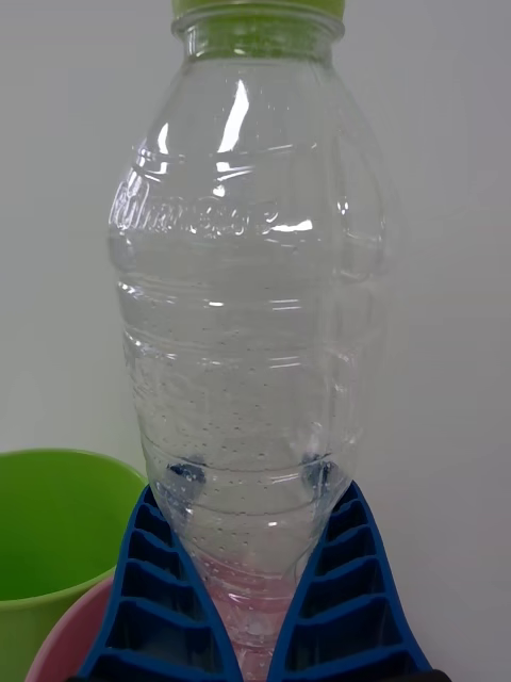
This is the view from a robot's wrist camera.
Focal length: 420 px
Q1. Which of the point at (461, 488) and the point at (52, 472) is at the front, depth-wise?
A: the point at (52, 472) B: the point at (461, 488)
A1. B

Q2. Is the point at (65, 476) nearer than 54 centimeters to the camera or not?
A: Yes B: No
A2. A

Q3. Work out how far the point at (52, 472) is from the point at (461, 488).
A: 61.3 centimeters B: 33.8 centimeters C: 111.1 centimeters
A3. B

